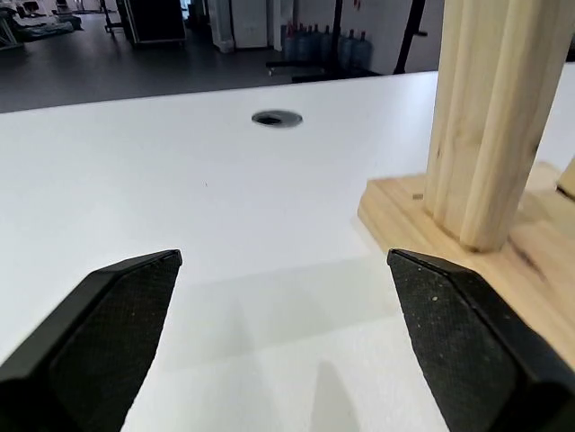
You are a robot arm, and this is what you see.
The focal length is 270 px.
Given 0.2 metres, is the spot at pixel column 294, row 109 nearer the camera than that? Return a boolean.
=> false
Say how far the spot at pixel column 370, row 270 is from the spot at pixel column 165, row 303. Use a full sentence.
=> The real-world distance between the spot at pixel column 370, row 270 and the spot at pixel column 165, row 303 is approximately 112 millimetres.
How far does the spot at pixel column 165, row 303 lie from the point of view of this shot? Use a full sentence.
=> Along the camera's viewing axis, the spot at pixel column 165, row 303 is 90 millimetres out.
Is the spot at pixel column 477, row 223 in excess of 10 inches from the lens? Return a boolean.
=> false
